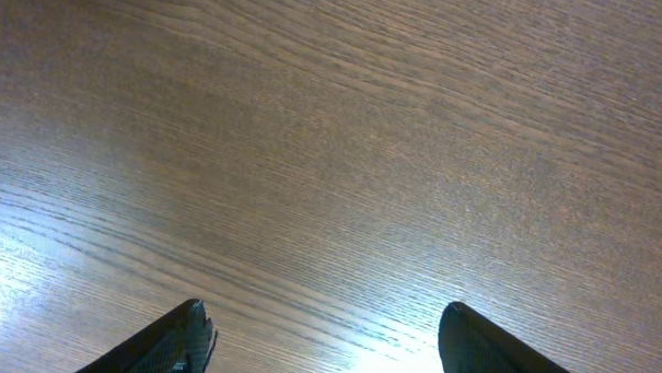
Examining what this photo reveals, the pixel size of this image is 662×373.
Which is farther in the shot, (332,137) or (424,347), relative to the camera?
(424,347)

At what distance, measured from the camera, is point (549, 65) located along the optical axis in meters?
0.218

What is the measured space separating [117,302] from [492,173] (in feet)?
0.887

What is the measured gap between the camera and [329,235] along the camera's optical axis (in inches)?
9.30

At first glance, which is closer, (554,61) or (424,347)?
(554,61)

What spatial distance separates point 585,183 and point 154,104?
28.1cm

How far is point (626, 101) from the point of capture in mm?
222

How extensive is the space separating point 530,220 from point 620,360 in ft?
0.402

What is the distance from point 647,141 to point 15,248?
42.4cm

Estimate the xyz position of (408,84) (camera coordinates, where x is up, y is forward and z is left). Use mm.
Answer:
(63, 221, -48)

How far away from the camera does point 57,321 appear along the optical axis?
0.248m

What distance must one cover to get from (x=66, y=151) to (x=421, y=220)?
0.784ft

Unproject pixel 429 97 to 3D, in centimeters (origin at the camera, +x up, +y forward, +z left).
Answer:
(5.5, 22.2, -6.1)

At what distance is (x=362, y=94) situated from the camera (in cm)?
22.2

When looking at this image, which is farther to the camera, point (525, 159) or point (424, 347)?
point (424, 347)

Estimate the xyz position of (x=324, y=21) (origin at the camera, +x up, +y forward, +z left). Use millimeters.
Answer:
(100, 216, 4)

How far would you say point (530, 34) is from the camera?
8.50 inches

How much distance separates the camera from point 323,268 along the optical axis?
240mm

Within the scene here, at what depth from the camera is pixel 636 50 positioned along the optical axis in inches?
8.54

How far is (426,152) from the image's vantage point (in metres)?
0.227

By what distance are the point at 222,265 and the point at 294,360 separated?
86 millimetres
